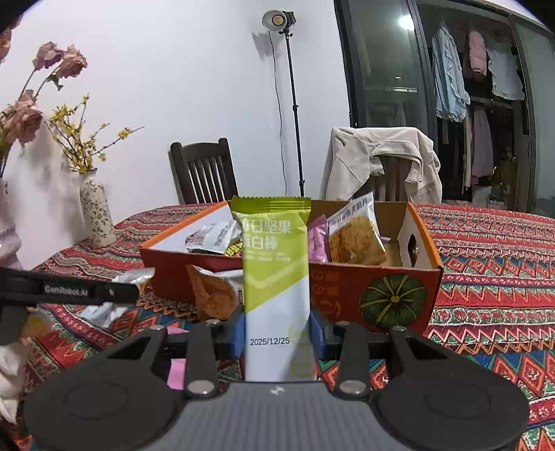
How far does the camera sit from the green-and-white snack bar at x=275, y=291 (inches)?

5.0

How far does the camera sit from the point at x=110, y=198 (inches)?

26.4

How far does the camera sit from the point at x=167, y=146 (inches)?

34.3

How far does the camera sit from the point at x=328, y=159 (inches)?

45.9

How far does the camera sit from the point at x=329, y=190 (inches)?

46.1

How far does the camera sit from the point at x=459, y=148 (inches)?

91.4

